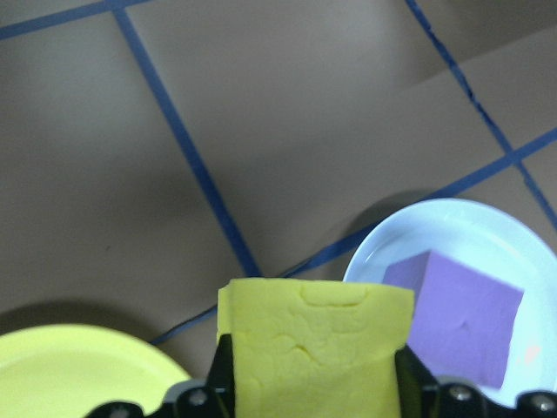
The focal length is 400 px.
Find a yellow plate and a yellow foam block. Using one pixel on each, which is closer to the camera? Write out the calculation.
Yellow plate: pixel (61, 370), depth ≈ 23.4 cm
Yellow foam block: pixel (316, 343), depth ≈ 13.4 cm
Compare the depths: 13.4 < 23.4
Closer: yellow foam block
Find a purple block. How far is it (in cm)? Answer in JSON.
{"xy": [461, 333], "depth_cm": 22.9}
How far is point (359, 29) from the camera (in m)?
0.351
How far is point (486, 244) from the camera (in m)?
0.306
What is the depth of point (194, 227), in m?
0.278
